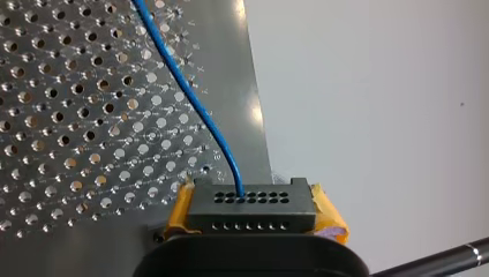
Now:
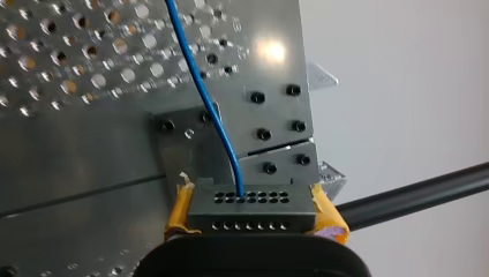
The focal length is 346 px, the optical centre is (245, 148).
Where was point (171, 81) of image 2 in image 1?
[164, 200]
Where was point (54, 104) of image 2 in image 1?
[69, 222]
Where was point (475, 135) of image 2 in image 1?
[427, 228]
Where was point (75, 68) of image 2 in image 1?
[88, 194]
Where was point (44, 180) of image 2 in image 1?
out of view
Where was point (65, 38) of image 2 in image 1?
[82, 172]
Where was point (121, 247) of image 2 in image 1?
out of view
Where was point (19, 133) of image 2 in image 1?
[39, 246]
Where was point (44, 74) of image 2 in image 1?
[64, 199]
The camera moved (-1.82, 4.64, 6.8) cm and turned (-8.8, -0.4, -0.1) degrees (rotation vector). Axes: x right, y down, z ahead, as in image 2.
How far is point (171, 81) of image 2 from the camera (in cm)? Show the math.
In image 1: (164, 200)
Lens distortion: small
Without the rotation = (164, 200) rotated by (8.8, 0.4, 0.1) degrees = (167, 146)
Shift in y = 146 - 81 = 65 px
Pixels from centre = 146 - 148 = -2 px
Depth = (focal length * move down - pixels from centre * move ahead) / shift = (346 * 4.64 - (-2) * 6.8) / 65 = (1605.44 - (-13.6)) / 65 = 1619.04 / 65 = 24.9 cm
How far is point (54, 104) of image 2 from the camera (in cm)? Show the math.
In image 1: (69, 222)
Lens distortion: small
Without the rotation = (69, 222) rotated by (8.8, 0.4, 0.1) degrees = (76, 167)
Shift in y = 167 - 104 = 63 px
Pixels from centre = 167 - 148 = 19 px
Depth = (focal length * move down - pixels from centre * move ahead) / shift = (346 * 4.64 - 19 * 6.8) / 63 = (1605.44 - 129.2) / 63 = 1476.24 / 63 = 23.4 cm
